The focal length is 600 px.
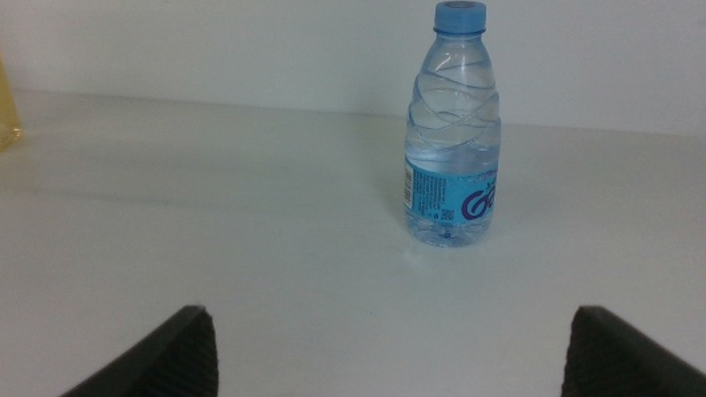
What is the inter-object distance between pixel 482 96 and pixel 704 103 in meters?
0.325

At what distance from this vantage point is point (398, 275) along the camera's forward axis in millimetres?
406

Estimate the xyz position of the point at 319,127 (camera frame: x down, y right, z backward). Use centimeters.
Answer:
(-7.4, -3.5, -62.4)

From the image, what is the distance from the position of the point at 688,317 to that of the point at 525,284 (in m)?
0.096

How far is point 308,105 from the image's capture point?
0.661 metres

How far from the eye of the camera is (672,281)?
396 mm

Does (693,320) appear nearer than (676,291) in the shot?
Yes

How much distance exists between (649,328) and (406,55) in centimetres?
35.7

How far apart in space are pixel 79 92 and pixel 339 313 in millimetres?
501

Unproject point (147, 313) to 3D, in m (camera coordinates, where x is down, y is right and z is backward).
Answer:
(0.071, -0.127, -0.376)

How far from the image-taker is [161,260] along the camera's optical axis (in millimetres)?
424

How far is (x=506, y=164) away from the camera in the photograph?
54.6 cm

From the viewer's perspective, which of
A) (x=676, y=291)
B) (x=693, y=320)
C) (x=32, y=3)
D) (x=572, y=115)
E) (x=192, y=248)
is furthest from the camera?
(x=32, y=3)

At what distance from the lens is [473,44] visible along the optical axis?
1.207 ft

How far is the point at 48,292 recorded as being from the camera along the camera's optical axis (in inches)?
15.57

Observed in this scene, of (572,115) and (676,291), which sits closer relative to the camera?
(676,291)

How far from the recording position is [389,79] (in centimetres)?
62.6
